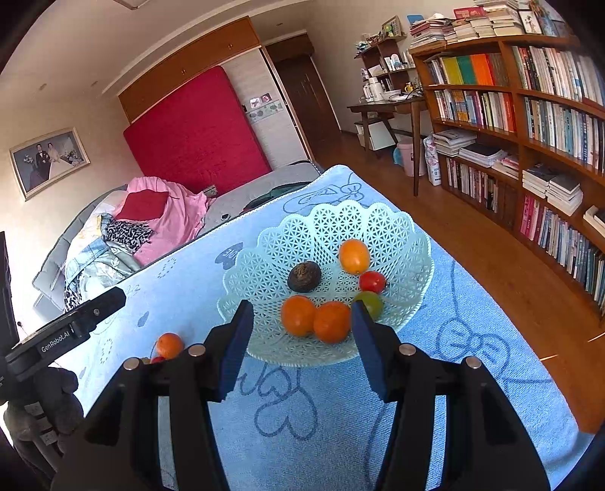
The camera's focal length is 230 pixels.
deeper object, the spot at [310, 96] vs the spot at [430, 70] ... the spot at [310, 96]
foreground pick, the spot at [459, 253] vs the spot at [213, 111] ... the spot at [459, 253]
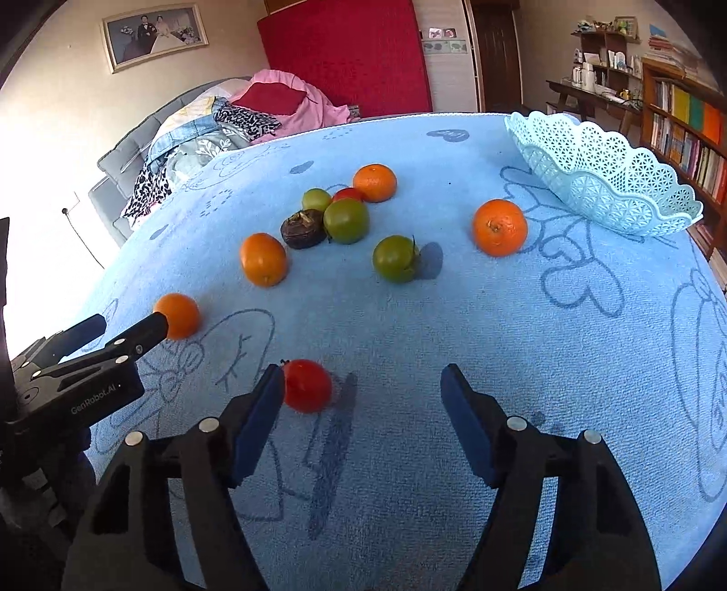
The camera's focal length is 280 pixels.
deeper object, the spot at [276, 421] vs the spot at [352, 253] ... the spot at [352, 253]
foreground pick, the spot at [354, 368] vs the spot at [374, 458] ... the spot at [374, 458]
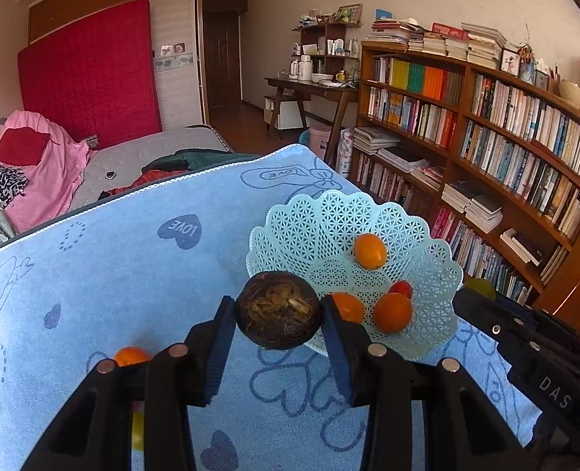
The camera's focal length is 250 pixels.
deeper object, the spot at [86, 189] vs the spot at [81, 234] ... the spot at [86, 189]
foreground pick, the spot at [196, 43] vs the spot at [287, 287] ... the spot at [287, 287]
